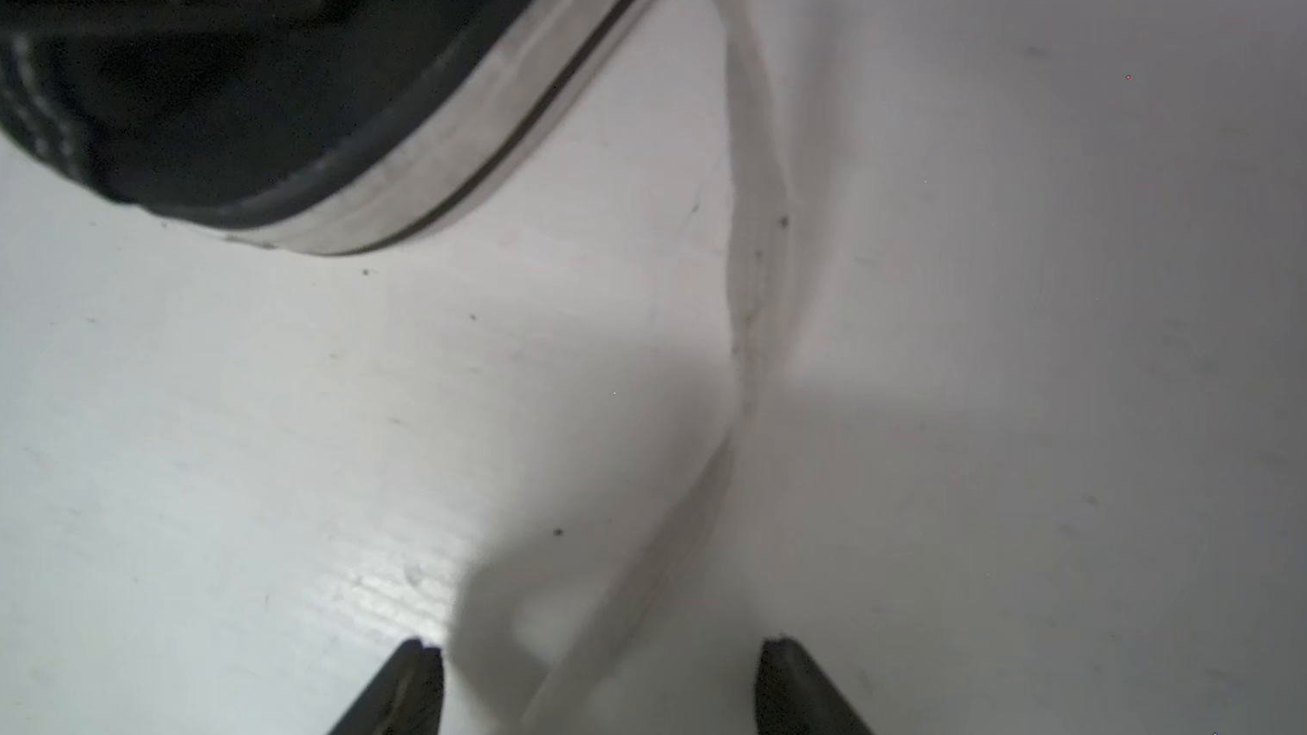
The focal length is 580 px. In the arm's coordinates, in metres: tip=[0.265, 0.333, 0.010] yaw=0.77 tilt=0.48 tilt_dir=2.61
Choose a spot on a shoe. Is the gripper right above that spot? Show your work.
Shoe: pixel (312, 139)
Spot straight below the gripper: (590, 660)
Offset right in the picture ~ -0.039 m
Offset up in the picture ~ 0.078 m
Picture right, in the arm's axes = (cos(yaw), sin(yaw)) = (cos(0.77), sin(0.77)) = (0.718, 0.696)
Picture up, in the arm's axes = (-sin(yaw), cos(yaw)) = (-0.696, 0.718)
Move = offset right * picture right + offset up * picture up = -0.039 * (0.718, 0.696) + 0.078 * (-0.696, 0.718) = (-0.082, 0.029) m
Goal = tip + move = (0.265, 0.333) + (-0.082, 0.029) = (0.183, 0.362) m
Length of the move = sqrt((-0.082)**2 + 0.029**2) = 0.087 m
Lined up (within 0.02 m)? 0.087 >= 0.02, so no
